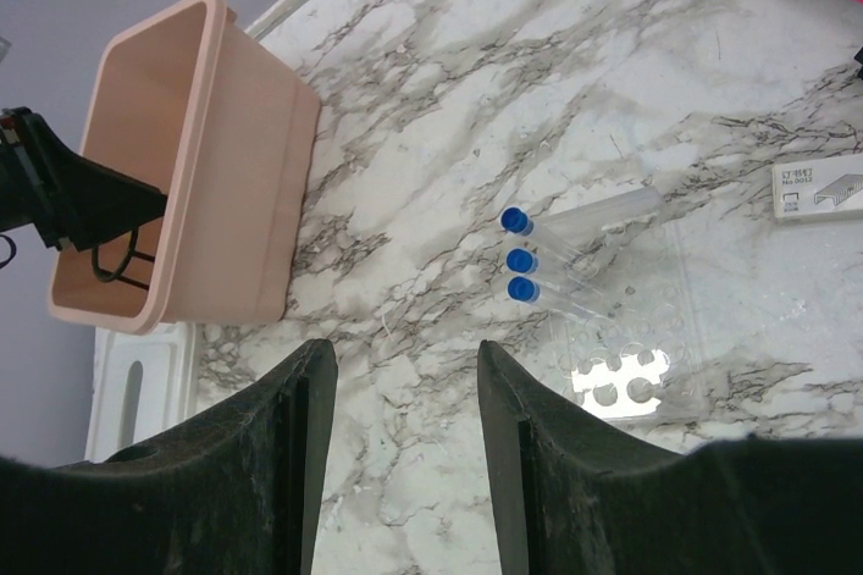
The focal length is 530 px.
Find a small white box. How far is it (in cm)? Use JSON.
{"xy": [841, 187], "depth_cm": 26.7}
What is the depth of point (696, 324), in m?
0.31
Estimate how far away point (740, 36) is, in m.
0.32
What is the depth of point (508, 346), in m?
0.38
